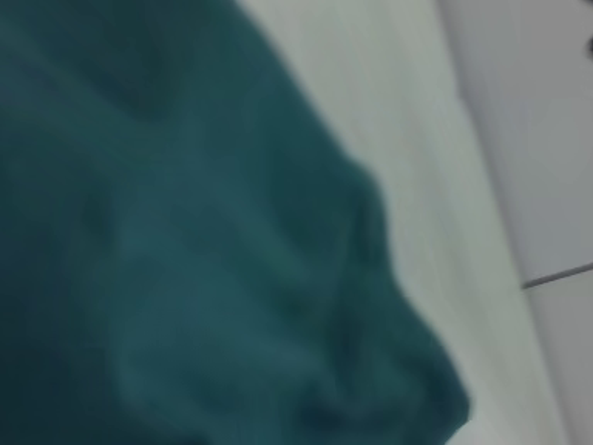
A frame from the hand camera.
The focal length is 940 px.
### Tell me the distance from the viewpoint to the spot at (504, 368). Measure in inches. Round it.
27 in

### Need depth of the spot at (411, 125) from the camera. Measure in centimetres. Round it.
68 cm

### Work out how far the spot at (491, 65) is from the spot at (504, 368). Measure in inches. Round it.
13 in

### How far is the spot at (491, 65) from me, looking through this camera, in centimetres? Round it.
90 cm

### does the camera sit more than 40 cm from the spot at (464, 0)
yes

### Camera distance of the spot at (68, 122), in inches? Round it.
9 in

